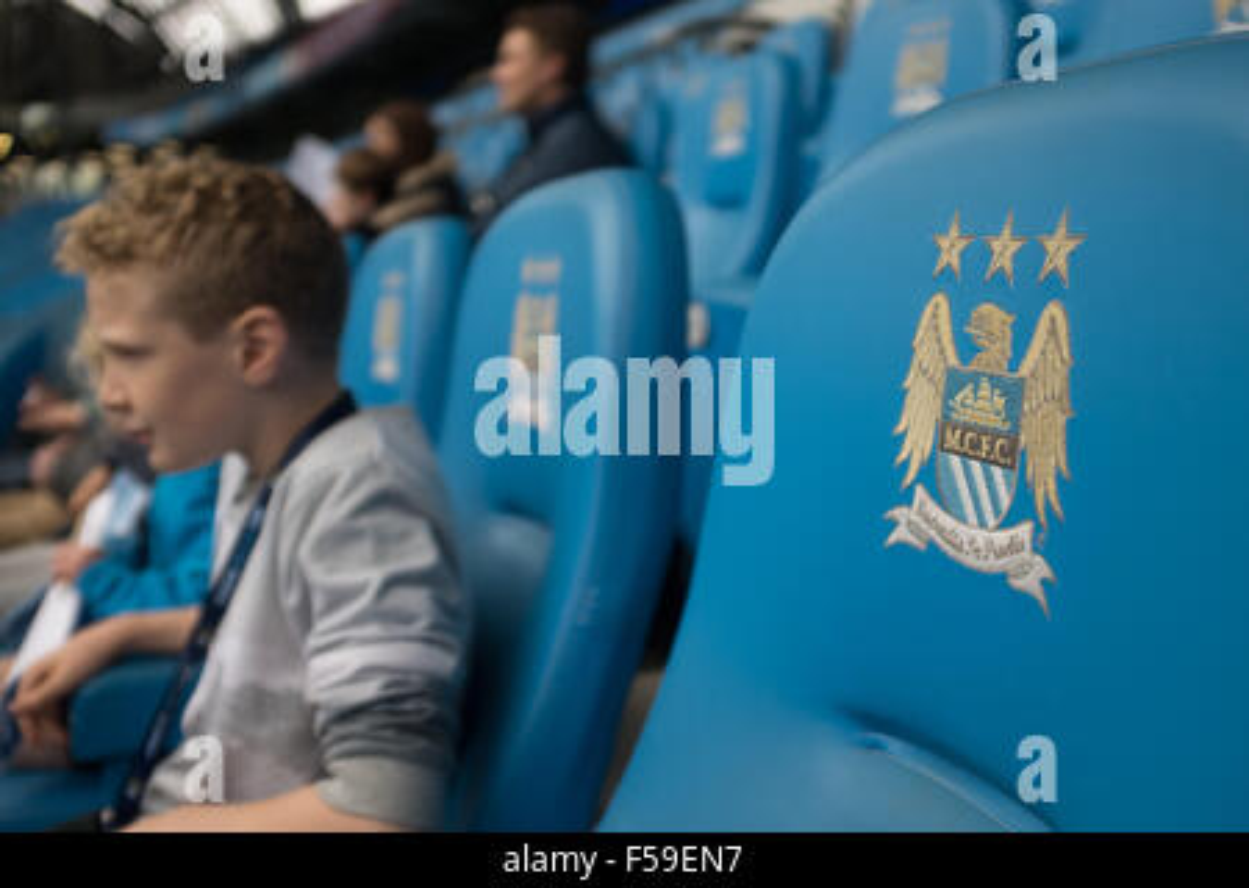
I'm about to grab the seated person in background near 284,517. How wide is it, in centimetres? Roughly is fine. That'd be about 37 centimetres.
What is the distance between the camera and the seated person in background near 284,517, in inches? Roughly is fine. Approximately 48 inches.
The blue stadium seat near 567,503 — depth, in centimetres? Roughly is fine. The depth is 122 centimetres.
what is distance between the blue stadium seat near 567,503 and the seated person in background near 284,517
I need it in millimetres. 225 millimetres or so.
